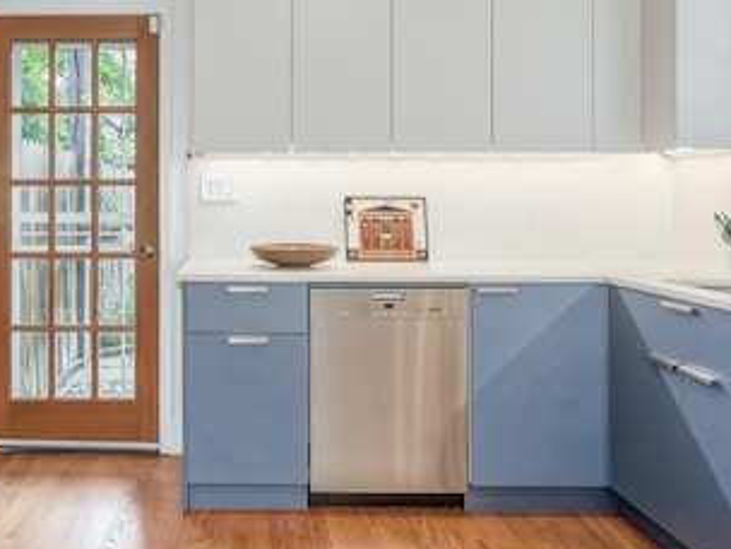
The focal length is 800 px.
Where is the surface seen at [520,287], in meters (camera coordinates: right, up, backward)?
(0.57, -0.04, -3.20)

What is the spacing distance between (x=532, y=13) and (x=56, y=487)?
9.21 ft

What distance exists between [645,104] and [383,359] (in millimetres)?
1542

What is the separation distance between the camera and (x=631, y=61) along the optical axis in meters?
3.52

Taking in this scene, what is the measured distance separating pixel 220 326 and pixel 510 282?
1120 mm

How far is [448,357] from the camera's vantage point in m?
3.19

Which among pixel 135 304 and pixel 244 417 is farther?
pixel 135 304

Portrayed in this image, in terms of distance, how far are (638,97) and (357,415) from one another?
5.82 ft

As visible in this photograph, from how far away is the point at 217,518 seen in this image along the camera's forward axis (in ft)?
10.1

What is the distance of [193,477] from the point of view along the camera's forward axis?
3.08 meters

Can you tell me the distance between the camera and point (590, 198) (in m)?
3.87

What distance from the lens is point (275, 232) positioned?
3665 mm

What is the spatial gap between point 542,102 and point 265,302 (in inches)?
57.2

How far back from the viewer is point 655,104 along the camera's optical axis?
3.44 metres

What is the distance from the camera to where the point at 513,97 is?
11.3 feet

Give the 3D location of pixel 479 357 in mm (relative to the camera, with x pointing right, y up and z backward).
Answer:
(415, -307, -3193)

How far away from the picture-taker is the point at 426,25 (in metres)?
3.37

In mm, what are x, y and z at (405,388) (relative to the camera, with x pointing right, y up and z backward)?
(136, -432, -3186)

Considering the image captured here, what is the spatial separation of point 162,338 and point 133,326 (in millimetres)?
149
